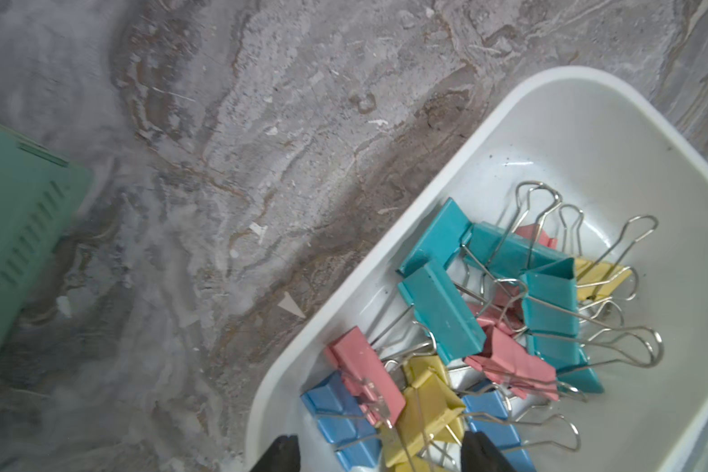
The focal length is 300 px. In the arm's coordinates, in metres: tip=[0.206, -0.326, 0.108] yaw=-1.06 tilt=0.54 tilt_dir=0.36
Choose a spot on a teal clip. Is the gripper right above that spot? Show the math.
Teal clip: at (428, 290)
Going straight down, the gripper lands at: (369, 378)
Error right in the picture ~ 0.032 m
Error up in the picture ~ 0.045 m
Picture right, in the arm's axes = (cos(yaw), sin(yaw)) = (cos(-1.06), sin(-1.06)) = (0.489, -0.872)
Picture up, in the arm's axes = (-sin(yaw), cos(yaw)) = (0.872, 0.489)
Move = error right * picture right + error up * picture up = 0.032 * (0.489, -0.872) + 0.045 * (0.872, 0.489) = (0.055, -0.006) m
Target = tip + move = (0.206, -0.326) + (0.055, -0.006) = (0.261, -0.332) m
Length of the move = sqrt(0.055**2 + (-0.006)**2) = 0.055 m
Lined up (within 0.02 m)? 0.055 >= 0.02, so no
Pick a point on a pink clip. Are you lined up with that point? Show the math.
Pink clip: at (349, 352)
Going straight down, the gripper lands at: (369, 378)
Error right in the picture ~ -0.011 m
Error up in the picture ~ 0.014 m
Picture right, in the arm's axes = (cos(yaw), sin(yaw)) = (cos(-1.06), sin(-1.06)) = (0.489, -0.872)
Picture up, in the arm's axes = (-sin(yaw), cos(yaw)) = (0.872, 0.489)
Move = error right * picture right + error up * picture up = -0.011 * (0.489, -0.872) + 0.014 * (0.872, 0.489) = (0.007, 0.016) m
Target = tip + move = (0.206, -0.326) + (0.007, 0.016) = (0.213, -0.310) m
Length of the move = sqrt(0.007**2 + 0.016**2) = 0.017 m
Lined up (within 0.02 m)? 0.017 < 0.02, so yes
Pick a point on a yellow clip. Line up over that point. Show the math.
Yellow clip: at (431, 399)
Going straight down, the gripper lands at: (369, 378)
Error right in the picture ~ 0.036 m
Error up in the picture ~ -0.013 m
Picture right, in the arm's axes = (cos(yaw), sin(yaw)) = (cos(-1.06), sin(-1.06)) = (0.489, -0.872)
Picture up, in the arm's axes = (-sin(yaw), cos(yaw)) = (0.872, 0.489)
Move = error right * picture right + error up * picture up = 0.036 * (0.489, -0.872) + (-0.013) * (0.872, 0.489) = (0.006, -0.038) m
Target = tip + move = (0.206, -0.326) + (0.006, -0.038) = (0.212, -0.364) m
Length of the move = sqrt(0.006**2 + (-0.038)**2) = 0.038 m
Lined up already (within 0.02 m)? 0.038 >= 0.02, so no
